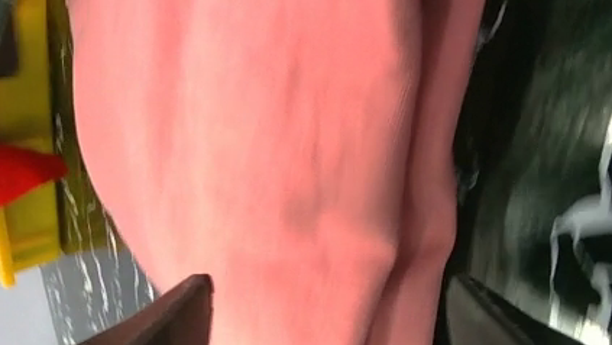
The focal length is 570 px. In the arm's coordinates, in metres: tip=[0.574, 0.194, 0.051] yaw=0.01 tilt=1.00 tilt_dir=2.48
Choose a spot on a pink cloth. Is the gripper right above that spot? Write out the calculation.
Pink cloth: pixel (277, 10)
Spot straight below the gripper: (358, 275)
Error right in the image ≈ -0.019 m
Error up in the image ≈ 0.069 m
Image right, in the arm's axes = (cos(yaw), sin(yaw)) = (cos(0.01), sin(0.01)) = (1.000, 0.010)
Image up, in the arm's axes = (-sin(yaw), cos(yaw)) = (-0.010, 1.000)
Move = error right × image right + error up × image up = -0.019 × (1.000, 0.010) + 0.069 × (-0.010, 1.000) = (-0.020, 0.069) m
Goal = tip + move = (0.574, 0.194) + (-0.020, 0.069) = (0.554, 0.263) m
Length of the move = √((-0.020)² + 0.069²) = 0.072 m
Lined up (within 0.02 m)? 0.072 ≥ 0.02, so no
